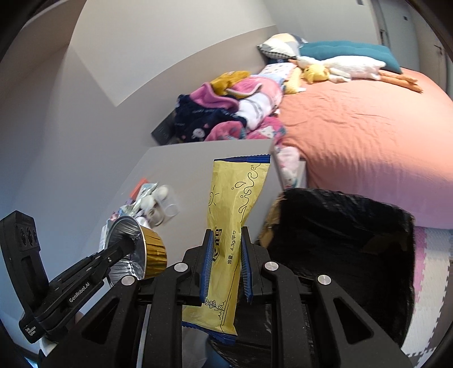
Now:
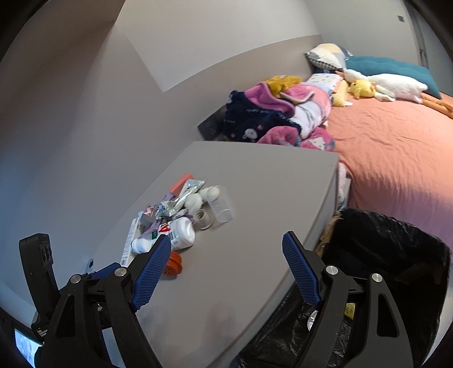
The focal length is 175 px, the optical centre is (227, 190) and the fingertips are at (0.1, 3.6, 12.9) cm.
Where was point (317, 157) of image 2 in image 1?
[254, 147]
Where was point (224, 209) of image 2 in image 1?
[170, 204]
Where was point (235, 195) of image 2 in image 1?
[183, 192]
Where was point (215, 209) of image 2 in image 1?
[163, 205]
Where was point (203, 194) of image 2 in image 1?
[154, 194]
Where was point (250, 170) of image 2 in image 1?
[193, 167]
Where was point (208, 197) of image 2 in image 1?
[158, 197]
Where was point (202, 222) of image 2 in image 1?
[154, 219]
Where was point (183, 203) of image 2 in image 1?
[139, 205]
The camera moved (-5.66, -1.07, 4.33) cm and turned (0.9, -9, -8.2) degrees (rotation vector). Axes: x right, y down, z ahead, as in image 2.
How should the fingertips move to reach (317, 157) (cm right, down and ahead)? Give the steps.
Same point in image 1: (254, 147)
Lens distortion: too large to triangulate
Depth by eye ~ 30.4 cm
Right of the camera ~ 17.7 cm
Down from the camera ~ -6.4 cm
Offset = (right, down, depth) - fingertips = (17.7, -6.4, 30.4) - (0.1, 3.6, 12.9) = (17.6, -10.0, 17.5) cm
Would closing now pinch that exact spot? no
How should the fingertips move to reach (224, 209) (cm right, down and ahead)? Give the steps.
Same point in image 1: (170, 204)
Lens distortion: too large to triangulate
Depth by eye ~ 31.8 cm
Right of the camera = (x - centre x) * depth / focal length = (224 - 227) * 31.8 / 175 = -0.5 cm
Down from the camera = (y - centre y) * depth / focal length = (209 - 190) * 31.8 / 175 = 3.5 cm
Offset = (right, down, depth) - fingertips = (-0.5, 3.5, 31.8) - (0.1, 3.6, 12.9) = (-0.6, -0.1, 18.9) cm
Would closing now pinch that exact spot? no
